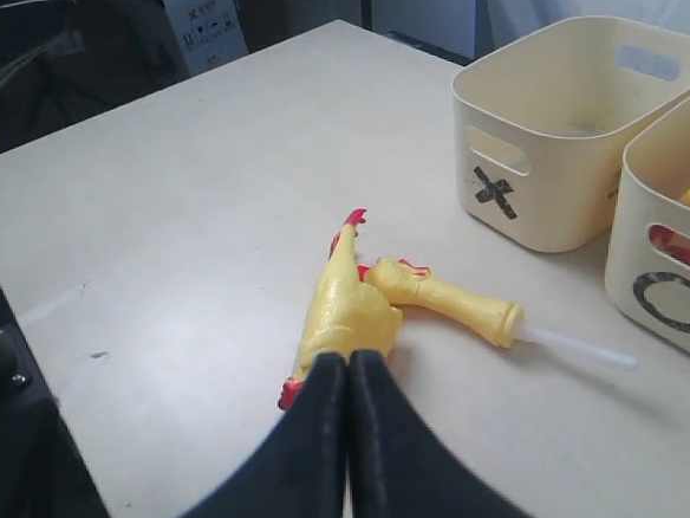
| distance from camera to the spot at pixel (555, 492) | 41.7 cm |
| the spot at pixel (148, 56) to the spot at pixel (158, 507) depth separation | 157.6 cm |
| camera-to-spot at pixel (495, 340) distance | 49.7 cm |
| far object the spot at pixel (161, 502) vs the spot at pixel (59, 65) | the spot at pixel (59, 65) |
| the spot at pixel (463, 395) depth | 48.1 cm |
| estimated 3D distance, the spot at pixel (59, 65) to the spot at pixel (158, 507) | 186.2 cm |
